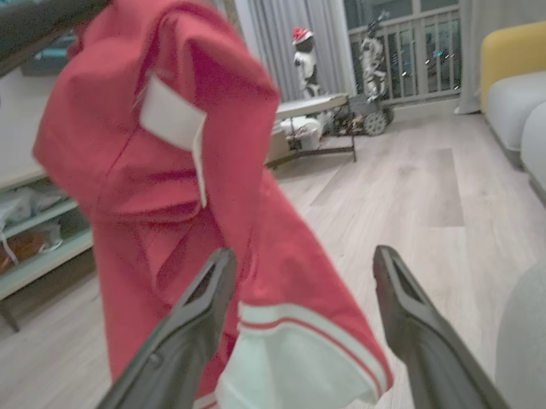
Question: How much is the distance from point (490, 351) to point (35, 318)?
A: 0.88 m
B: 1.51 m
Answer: B: 1.51 m

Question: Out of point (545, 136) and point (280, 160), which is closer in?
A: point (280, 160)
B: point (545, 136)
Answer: B: point (545, 136)

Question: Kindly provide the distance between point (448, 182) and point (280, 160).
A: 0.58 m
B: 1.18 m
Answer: B: 1.18 m

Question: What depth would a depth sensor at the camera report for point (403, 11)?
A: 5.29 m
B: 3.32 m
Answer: B: 3.32 m

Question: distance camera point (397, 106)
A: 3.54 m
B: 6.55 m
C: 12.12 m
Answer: A: 3.54 m

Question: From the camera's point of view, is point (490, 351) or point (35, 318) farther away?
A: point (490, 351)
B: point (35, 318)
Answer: B: point (35, 318)

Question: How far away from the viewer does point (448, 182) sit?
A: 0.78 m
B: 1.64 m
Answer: B: 1.64 m

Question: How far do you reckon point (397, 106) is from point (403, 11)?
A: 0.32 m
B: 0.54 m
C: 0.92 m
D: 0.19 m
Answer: C: 0.92 m

